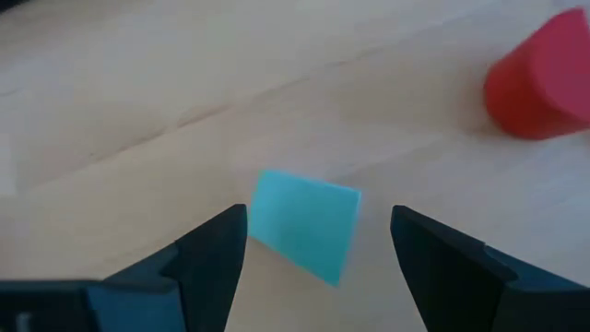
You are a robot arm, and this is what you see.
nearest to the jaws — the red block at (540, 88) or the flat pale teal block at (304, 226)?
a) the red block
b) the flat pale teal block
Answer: b) the flat pale teal block
